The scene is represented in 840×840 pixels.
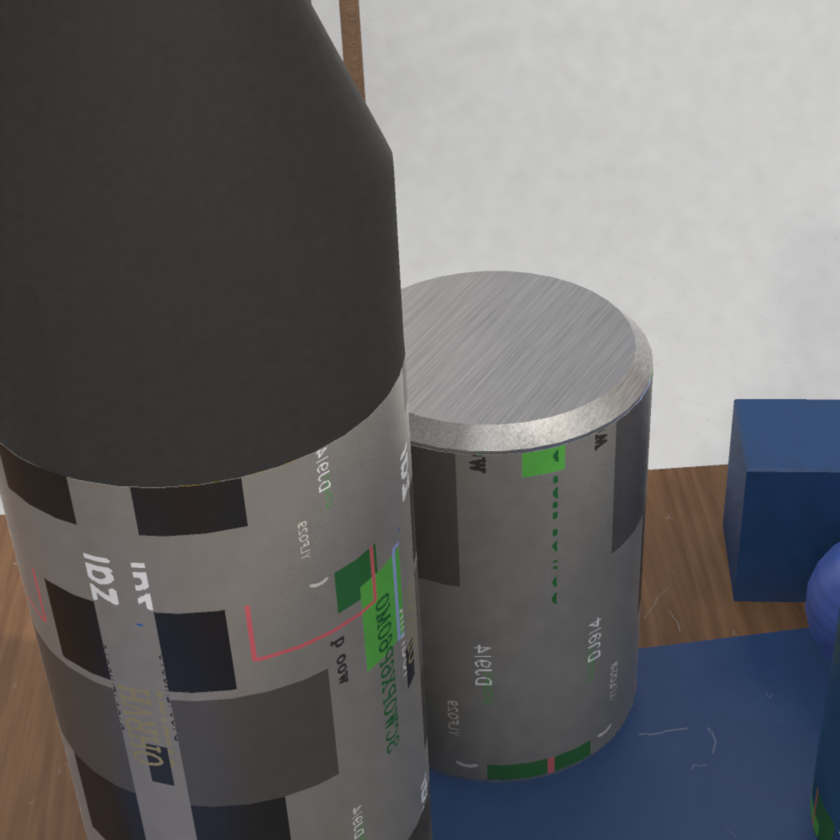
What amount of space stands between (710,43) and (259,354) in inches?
93.68

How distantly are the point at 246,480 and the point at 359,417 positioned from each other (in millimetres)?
22

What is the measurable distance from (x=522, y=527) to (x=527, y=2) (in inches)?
97.05

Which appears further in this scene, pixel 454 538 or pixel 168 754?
pixel 454 538

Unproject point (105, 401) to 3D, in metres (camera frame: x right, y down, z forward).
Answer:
(-0.048, -0.003, 0.233)

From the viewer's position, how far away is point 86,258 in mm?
221

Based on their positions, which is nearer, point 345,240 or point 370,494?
point 345,240

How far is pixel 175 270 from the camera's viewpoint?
221 mm

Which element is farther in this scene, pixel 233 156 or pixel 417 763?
pixel 417 763

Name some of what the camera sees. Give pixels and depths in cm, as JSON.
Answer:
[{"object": "can", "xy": [526, 517], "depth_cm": 33.1}]

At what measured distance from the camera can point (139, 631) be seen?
0.26 metres

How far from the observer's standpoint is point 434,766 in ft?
1.25

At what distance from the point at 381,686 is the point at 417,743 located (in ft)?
0.10

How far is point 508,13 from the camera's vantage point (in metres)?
2.63

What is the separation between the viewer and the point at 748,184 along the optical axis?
2060 mm

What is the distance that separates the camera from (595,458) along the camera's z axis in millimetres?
330

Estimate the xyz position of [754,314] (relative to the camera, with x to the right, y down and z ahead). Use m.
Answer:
(0.392, -0.123, 1.784)

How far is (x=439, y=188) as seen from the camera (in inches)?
82.25
